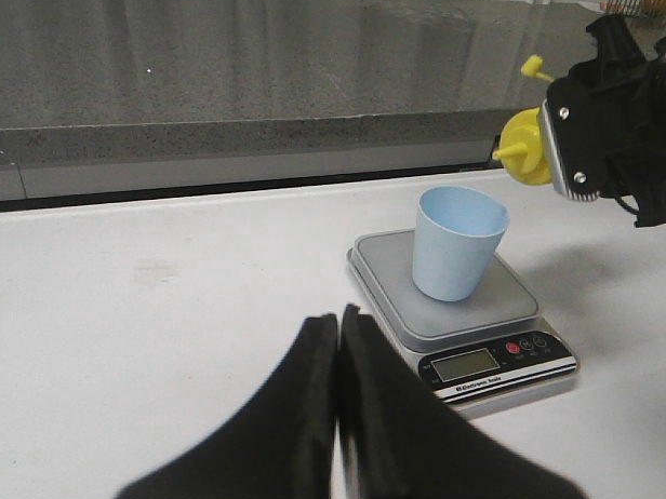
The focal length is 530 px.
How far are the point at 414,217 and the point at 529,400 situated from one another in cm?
26.8

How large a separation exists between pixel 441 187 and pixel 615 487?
0.259m

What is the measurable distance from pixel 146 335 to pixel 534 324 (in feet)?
1.115

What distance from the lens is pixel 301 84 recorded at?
69.0cm

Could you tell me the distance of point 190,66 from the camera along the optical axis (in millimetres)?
700

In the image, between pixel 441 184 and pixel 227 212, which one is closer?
pixel 227 212

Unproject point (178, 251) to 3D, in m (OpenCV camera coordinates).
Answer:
(-0.159, 0.001, 0.549)

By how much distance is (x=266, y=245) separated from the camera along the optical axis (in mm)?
572

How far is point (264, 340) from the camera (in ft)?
1.526

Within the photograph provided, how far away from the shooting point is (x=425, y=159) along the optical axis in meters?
0.723

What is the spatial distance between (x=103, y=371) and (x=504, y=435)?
31.4 cm

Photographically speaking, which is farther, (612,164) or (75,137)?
(75,137)

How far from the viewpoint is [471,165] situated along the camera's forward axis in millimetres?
759

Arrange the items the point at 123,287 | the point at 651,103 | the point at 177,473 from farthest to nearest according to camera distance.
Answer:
1. the point at 123,287
2. the point at 651,103
3. the point at 177,473

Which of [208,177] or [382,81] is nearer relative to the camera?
[208,177]

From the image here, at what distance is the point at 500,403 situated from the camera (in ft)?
1.410

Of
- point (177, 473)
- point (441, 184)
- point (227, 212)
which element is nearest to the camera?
point (177, 473)

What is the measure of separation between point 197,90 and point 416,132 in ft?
0.908

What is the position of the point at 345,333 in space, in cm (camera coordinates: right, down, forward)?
(0.3, 1.8, 11.3)

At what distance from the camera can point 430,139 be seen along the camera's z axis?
0.687 m

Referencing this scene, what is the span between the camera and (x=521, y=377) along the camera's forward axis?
433 mm

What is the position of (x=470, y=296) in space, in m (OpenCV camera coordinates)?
(0.124, 0.042, 0.480)

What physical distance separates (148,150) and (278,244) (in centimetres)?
17.3
